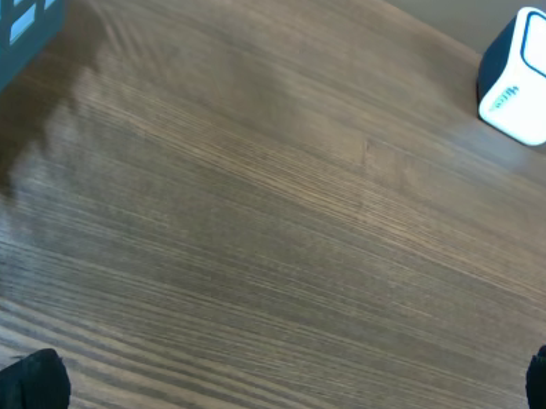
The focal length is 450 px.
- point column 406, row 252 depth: 30.7 centimeters
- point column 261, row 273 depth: 25.4 centimeters
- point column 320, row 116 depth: 36.2 centimeters
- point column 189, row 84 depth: 32.6 centimeters
